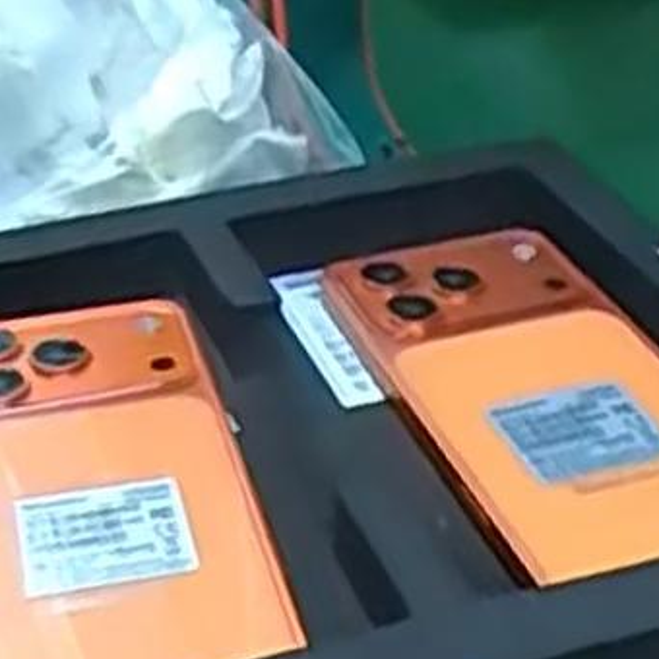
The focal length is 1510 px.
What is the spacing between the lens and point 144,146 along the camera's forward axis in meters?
0.50

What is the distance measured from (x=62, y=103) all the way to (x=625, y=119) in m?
0.58

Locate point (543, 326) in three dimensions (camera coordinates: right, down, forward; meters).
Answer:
(0.060, -0.001, 0.432)

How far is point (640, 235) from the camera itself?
445 mm

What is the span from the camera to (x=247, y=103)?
526 mm

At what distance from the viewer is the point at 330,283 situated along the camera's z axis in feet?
1.50

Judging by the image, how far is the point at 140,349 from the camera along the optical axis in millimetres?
420

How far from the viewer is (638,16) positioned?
0.90 m

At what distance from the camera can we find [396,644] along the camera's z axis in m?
0.31

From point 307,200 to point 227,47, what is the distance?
74 mm

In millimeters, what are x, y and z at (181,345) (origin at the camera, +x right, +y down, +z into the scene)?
(-41, 5, 417)

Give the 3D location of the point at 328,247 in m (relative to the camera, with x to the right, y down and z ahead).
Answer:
(-0.001, -0.026, 0.474)

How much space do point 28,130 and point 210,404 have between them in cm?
14.3

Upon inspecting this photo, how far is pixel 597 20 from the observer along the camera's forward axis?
2.909 feet

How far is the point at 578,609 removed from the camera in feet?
1.04
